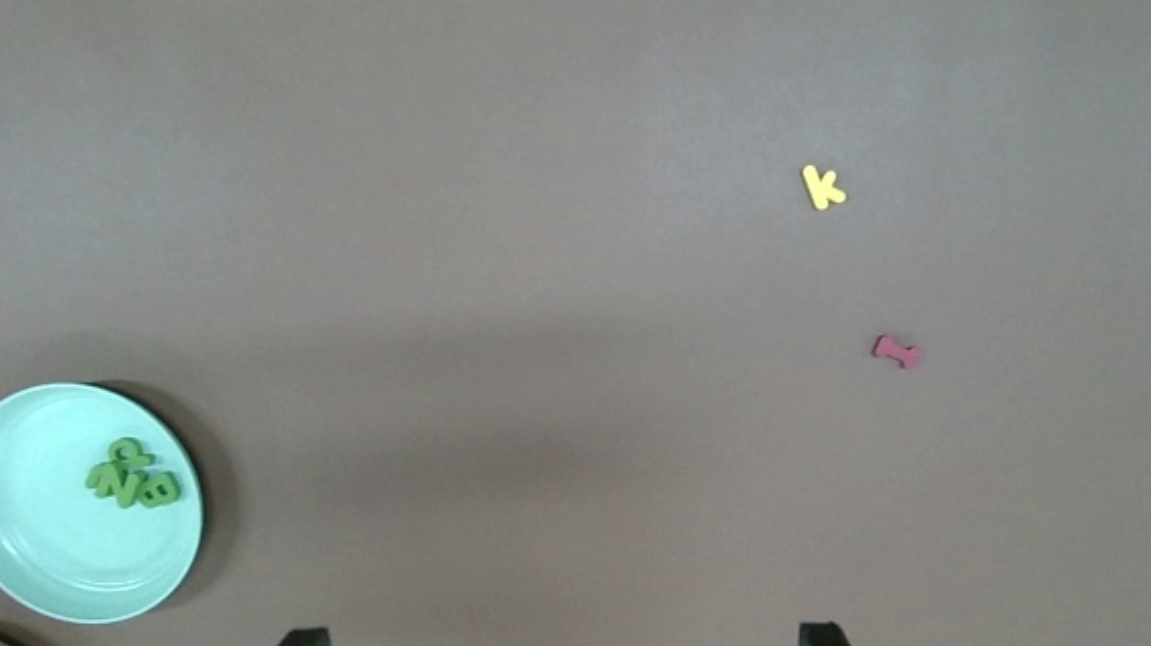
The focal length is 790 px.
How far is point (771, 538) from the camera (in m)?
0.628
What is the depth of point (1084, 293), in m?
0.586
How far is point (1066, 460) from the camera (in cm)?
60.7
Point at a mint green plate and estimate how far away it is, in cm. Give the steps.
Location: (80, 559)
Endpoints: (81, 385), (81, 622)
Span in the image = 622 - 385 = 237 px
True span ≈ 19.6 cm
Distance from the camera = focal length * true span / span in the image = 790 * 19.6 / 237 = 65.3 cm
